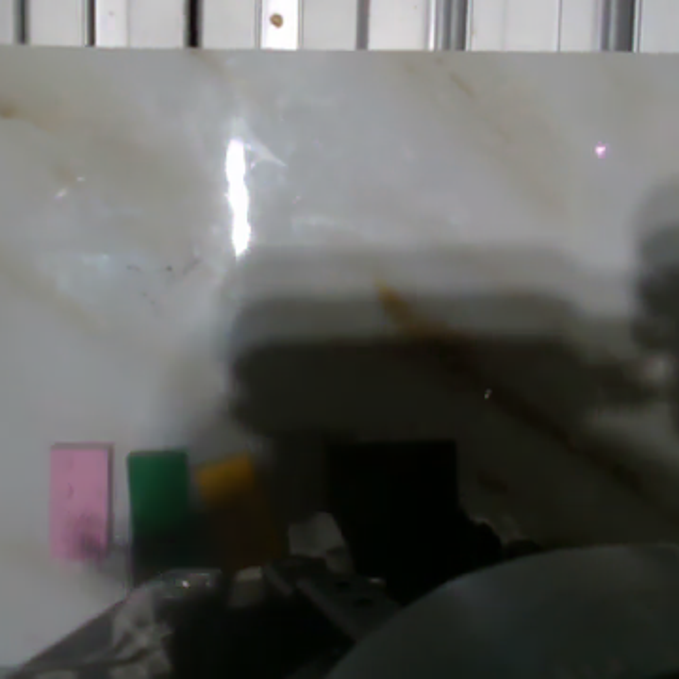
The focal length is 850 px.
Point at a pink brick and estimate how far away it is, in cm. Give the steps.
Pixel: (78, 459)
Opposite edges: (80, 446), (80, 561)
Size in pixels = 561 − 446 = 115 px
Actual size ≈ 3.3 cm
Depth = focal length × actual size / size in pixels = 850 × 3.3 / 115 = 24.4 cm
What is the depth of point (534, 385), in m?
0.240
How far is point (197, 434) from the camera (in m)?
0.241
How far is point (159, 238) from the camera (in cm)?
23.6
